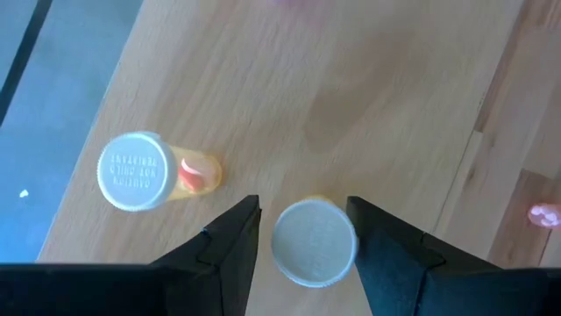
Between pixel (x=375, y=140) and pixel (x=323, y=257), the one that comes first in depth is pixel (x=323, y=257).
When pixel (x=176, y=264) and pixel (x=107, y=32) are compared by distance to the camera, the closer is pixel (x=176, y=264).
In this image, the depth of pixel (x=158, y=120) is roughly six inches.
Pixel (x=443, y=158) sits six inches from the camera.
